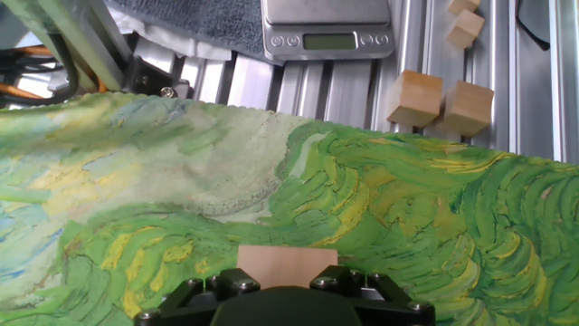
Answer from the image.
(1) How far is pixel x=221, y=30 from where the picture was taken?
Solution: 33.1 centimetres
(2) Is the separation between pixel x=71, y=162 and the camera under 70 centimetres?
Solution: yes
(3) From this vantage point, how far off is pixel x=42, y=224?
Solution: 28.2 centimetres
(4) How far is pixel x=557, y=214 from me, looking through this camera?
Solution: 32.3 centimetres
